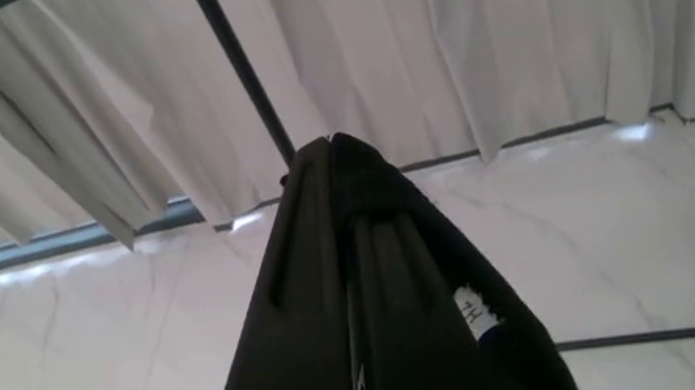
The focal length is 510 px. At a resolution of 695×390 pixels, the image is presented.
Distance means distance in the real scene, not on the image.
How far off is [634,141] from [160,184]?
1.533 m

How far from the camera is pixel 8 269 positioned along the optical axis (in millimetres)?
2062

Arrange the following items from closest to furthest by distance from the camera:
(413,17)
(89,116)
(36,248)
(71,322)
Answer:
(413,17)
(89,116)
(71,322)
(36,248)

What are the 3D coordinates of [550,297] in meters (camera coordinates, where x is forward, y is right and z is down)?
(1.301, 0.486, 0.246)

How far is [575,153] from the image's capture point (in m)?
1.567

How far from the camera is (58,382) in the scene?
1586 mm

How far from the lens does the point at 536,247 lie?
4.594 ft

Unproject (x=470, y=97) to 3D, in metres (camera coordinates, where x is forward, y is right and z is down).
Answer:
(1.502, 0.352, -0.284)

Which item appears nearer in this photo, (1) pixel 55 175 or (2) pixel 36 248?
(1) pixel 55 175

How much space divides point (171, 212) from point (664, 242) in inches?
60.90

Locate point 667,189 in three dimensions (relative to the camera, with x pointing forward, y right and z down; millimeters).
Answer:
(1399, 817, -17)

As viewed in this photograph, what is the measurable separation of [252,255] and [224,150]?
14.40 inches

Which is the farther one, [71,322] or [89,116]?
[71,322]

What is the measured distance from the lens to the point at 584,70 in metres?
1.511

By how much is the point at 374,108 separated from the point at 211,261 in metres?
0.760

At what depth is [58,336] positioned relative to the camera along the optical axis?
5.658ft

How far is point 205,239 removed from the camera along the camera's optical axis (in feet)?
5.943

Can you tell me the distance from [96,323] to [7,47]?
0.961 m

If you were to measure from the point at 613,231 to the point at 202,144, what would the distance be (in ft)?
3.965

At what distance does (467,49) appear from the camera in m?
1.430

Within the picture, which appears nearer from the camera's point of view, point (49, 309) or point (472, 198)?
point (472, 198)

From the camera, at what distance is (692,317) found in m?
1.175

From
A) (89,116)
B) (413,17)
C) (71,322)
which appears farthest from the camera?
(71,322)
